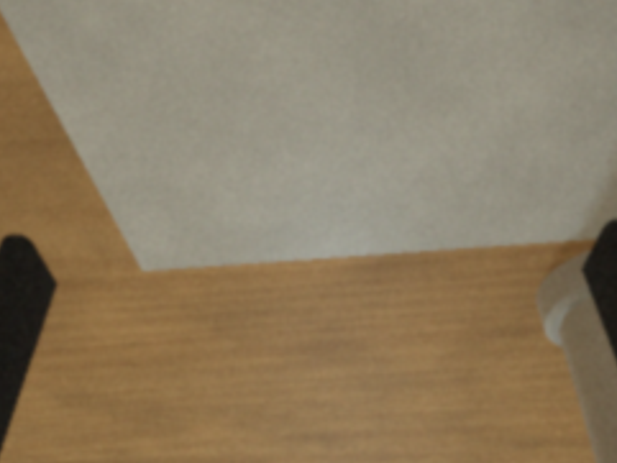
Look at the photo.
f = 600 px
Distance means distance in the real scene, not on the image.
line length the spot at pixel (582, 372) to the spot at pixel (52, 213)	26.3 centimeters
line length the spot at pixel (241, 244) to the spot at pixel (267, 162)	6.0 centimeters
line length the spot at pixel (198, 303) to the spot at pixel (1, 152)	13.4 centimeters
